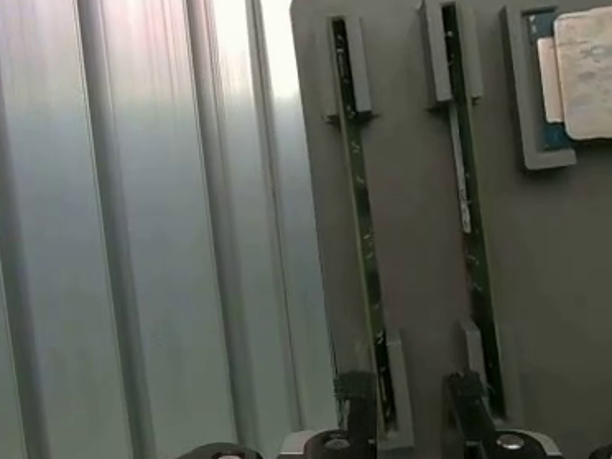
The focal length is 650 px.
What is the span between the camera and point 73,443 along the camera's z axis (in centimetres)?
25.6

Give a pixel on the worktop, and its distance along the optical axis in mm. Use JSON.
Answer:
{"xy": [97, 122], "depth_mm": 245}

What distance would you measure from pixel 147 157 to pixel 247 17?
0.207 ft

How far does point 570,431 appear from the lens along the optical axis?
228 millimetres

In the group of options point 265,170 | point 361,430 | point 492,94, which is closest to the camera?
point 361,430

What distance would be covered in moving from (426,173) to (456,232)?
23 mm

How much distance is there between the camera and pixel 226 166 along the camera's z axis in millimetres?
242

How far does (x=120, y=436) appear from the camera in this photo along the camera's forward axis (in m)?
0.25

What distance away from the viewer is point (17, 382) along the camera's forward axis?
0.840 ft

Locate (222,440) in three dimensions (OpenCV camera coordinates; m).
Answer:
(-0.030, 0.078, 0.250)

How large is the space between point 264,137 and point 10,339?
4.77 inches

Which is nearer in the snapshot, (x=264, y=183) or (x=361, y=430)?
(x=361, y=430)

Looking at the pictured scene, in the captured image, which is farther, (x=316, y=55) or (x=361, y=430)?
(x=316, y=55)

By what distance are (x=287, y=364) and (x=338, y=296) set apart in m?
0.03

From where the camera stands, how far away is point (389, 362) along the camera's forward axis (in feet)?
0.70

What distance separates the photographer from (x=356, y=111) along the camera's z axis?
207 mm

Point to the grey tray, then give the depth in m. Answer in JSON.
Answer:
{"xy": [607, 272], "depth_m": 0.222}

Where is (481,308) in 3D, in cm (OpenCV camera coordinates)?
(5.9, 2.7, 21.6)

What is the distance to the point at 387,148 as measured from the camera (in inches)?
8.92
